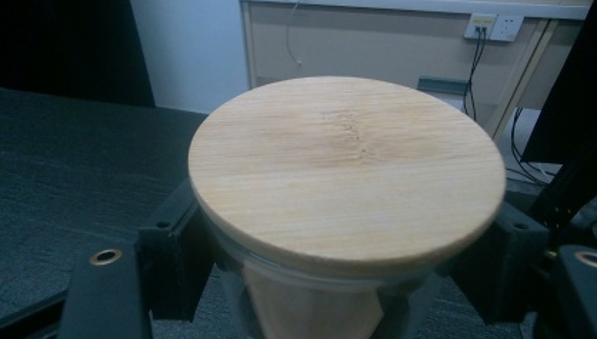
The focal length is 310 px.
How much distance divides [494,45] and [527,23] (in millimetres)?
118

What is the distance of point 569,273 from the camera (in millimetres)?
58

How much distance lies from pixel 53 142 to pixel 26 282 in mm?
142

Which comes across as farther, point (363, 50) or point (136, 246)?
point (363, 50)

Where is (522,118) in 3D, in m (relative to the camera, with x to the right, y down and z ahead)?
(1.016, -0.234, 1.407)

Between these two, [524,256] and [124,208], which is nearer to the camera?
[524,256]

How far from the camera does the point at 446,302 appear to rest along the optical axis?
153 millimetres

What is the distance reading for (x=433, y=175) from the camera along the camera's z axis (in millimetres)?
68

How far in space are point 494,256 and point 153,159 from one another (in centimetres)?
23.0

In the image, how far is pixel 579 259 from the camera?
0.06m

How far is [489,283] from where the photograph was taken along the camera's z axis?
0.07 m

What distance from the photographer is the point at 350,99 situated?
0.303 feet

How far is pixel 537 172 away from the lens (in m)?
1.45

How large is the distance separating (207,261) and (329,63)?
57.98 inches

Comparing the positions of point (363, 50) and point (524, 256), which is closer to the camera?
point (524, 256)

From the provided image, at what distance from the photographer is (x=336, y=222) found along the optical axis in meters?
0.06

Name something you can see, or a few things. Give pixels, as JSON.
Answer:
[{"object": "glass jar", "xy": [316, 298]}]

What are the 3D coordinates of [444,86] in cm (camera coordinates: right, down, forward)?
(64.8, -36.7, 137.1)
